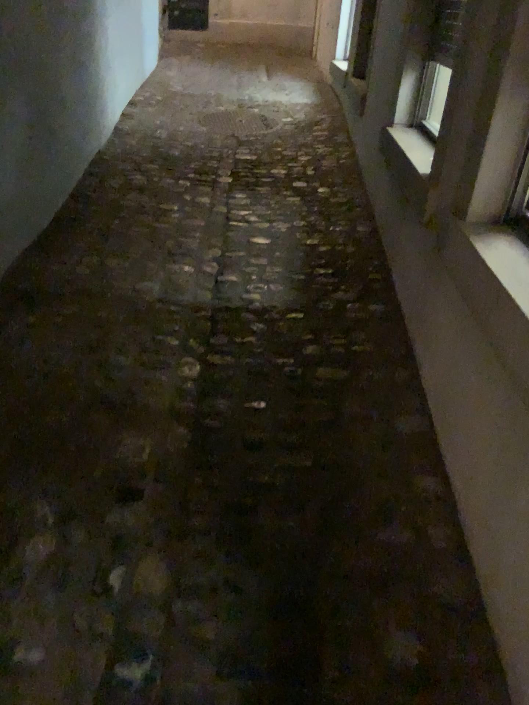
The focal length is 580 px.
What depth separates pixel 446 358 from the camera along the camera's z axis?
1732 mm

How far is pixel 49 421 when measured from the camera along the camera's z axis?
175 centimetres

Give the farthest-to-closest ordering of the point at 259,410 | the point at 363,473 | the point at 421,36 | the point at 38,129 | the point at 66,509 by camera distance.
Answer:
the point at 38,129, the point at 421,36, the point at 259,410, the point at 363,473, the point at 66,509

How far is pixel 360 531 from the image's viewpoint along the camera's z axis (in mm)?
1491

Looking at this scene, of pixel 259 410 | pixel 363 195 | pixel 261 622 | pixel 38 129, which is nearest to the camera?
pixel 261 622

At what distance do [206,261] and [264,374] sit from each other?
2.85 feet

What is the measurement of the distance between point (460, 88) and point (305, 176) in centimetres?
203

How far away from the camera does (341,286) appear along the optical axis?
2.54 m

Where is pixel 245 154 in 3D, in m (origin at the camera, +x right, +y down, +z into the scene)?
(-0.13, -1.34, 4.10)

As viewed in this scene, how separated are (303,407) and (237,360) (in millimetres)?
336

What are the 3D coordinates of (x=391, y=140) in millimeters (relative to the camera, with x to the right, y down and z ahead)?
(596, -954, 2723)

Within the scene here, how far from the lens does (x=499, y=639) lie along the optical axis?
1.23 meters

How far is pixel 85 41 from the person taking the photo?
3453 millimetres

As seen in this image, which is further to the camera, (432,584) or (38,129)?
(38,129)

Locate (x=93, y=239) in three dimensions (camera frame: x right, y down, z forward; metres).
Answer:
(-0.81, -0.50, 2.78)

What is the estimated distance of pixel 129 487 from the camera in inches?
62.7

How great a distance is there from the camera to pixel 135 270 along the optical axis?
8.44 ft

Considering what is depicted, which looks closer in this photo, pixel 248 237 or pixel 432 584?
pixel 432 584

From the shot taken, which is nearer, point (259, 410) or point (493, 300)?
point (493, 300)

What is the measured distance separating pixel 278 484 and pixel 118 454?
0.46 metres

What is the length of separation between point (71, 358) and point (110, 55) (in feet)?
10.1

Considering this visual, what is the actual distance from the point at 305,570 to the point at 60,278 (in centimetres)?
164

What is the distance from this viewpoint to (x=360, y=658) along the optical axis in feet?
4.07
